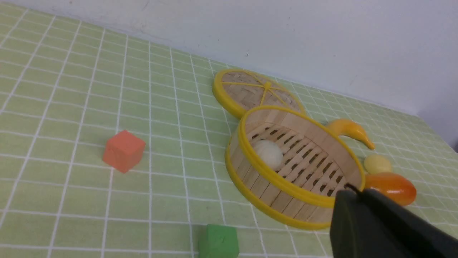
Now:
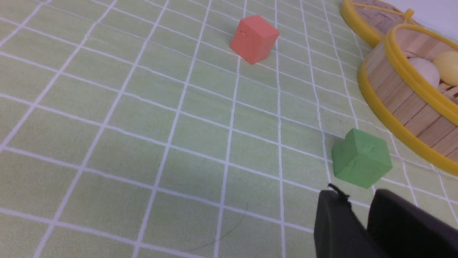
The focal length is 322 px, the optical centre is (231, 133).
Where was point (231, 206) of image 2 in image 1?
out of view
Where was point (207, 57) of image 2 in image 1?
[80, 179]
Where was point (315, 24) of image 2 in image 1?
[188, 110]
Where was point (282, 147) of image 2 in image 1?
[152, 253]
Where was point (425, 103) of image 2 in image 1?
[269, 182]
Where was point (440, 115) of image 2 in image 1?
[280, 190]
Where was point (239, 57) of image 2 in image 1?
[112, 169]
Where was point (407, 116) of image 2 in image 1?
[259, 191]
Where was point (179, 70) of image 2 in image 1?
[51, 202]
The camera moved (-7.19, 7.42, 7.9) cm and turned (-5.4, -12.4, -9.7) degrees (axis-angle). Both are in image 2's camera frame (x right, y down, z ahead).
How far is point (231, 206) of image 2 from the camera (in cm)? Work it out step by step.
Match in image 1: out of view, so can't triangulate
Estimated depth ≈ 23.2 cm
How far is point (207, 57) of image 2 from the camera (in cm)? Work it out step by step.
Match in image 1: (80, 179)
Lens distortion: small
Without the rotation = (80, 179) rotated by (5.4, 12.4, 9.7) degrees = (156, 128)
Disparity in y = 128 − 57 = 71 px
Pixels from centre = 128 − 133 = -5 px
Depth = (focal length × move down − pixels from centre × move ahead) ÷ disparity = (322 × 7.42 − (-5) × 7.9) ÷ 71 = (2389.24 − (-39.5)) ÷ 71 = 2428.74 ÷ 71 = 34.2 cm
